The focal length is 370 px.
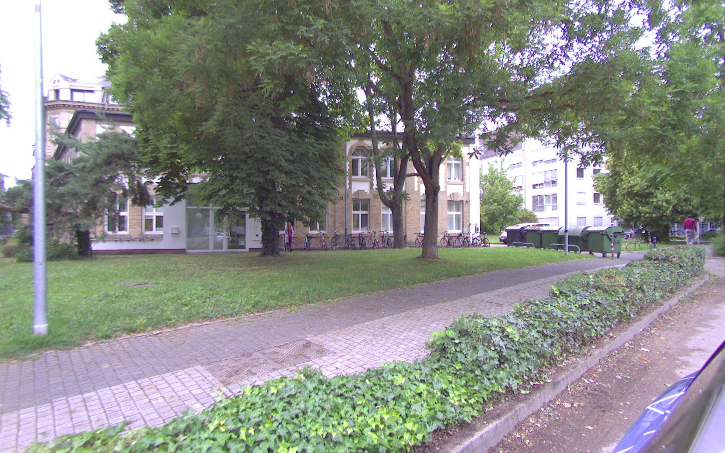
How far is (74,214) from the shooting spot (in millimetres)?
15197

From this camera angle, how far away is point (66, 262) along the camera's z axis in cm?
1496

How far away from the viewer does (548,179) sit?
50.5 metres

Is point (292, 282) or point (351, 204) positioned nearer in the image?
point (292, 282)

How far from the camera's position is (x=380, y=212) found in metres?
25.6

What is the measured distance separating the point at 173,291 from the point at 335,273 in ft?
12.9

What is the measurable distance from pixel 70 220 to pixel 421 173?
45.7 feet

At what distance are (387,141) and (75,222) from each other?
1286 cm

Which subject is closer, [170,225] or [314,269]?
[314,269]

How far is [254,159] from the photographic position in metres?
10.5

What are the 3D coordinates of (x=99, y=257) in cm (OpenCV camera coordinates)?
(-1192, 157, 1734)

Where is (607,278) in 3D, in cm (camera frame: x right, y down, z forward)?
(357, 78, 536)

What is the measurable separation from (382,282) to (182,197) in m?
12.8

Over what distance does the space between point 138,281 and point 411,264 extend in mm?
7578

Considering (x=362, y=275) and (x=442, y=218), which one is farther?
(x=442, y=218)

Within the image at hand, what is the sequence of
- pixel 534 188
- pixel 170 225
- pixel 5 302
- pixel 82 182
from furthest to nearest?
pixel 534 188 → pixel 170 225 → pixel 82 182 → pixel 5 302

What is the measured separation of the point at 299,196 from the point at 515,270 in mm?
7232

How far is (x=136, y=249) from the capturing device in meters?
20.2

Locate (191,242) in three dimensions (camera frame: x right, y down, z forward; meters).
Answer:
(-10.00, 1.16, 22.56)

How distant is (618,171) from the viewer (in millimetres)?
33490

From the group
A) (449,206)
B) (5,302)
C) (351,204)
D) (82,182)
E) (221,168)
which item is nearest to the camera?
(5,302)

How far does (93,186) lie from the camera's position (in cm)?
1495

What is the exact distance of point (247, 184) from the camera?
1022 centimetres
